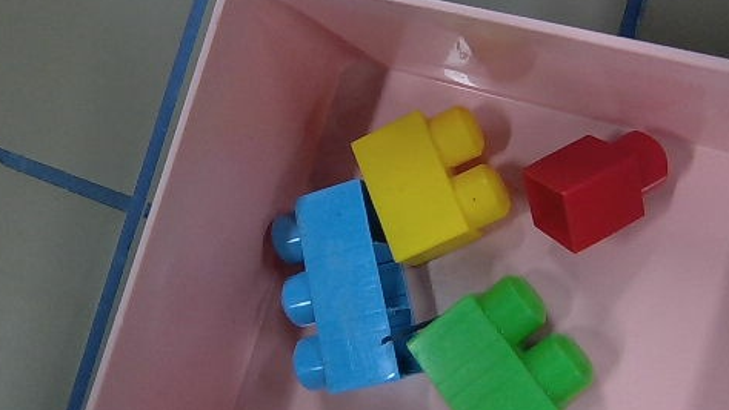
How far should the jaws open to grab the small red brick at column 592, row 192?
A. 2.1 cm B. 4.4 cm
B. 4.4 cm
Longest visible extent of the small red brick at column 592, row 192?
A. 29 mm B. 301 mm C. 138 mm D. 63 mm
D. 63 mm
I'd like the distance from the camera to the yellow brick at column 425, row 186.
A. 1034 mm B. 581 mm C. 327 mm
C. 327 mm
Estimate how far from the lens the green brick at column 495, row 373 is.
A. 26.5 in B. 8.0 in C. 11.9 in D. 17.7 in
C. 11.9 in
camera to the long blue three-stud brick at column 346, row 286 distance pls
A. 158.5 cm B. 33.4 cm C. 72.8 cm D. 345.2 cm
B. 33.4 cm
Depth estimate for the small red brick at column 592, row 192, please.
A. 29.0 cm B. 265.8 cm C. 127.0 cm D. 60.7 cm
A. 29.0 cm
